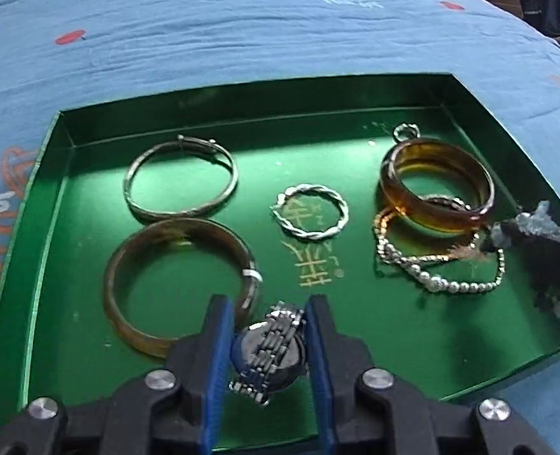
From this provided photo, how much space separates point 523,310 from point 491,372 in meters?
0.043

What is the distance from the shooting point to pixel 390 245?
0.653 feet

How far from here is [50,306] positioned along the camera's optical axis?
17.5cm

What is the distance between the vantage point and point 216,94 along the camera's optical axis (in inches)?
9.91

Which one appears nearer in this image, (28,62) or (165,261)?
(165,261)

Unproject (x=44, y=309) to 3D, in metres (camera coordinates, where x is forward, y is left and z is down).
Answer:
(0.174, 0.122, 0.045)

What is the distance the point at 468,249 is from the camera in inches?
7.91

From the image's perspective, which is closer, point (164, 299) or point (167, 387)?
point (167, 387)

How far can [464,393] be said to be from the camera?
122 mm

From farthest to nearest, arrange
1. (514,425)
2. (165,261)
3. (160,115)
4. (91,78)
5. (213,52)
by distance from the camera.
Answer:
(213,52), (91,78), (160,115), (165,261), (514,425)

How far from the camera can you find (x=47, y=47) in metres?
0.394

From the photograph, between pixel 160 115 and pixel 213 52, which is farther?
pixel 213 52

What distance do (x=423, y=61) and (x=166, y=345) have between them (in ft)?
1.177

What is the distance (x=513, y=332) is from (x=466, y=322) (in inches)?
1.12

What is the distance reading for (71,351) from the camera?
162mm

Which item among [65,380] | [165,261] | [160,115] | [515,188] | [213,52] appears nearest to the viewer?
[65,380]

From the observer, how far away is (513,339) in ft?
0.553

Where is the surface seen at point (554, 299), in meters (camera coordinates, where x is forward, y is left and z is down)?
(0.155, -0.135, 0.038)

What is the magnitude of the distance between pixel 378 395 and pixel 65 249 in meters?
0.189

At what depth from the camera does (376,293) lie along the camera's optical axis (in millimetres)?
188

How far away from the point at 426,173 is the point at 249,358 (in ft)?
0.581

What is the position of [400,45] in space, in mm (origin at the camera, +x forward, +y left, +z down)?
(387, -137, -201)

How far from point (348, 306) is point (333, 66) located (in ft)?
0.806
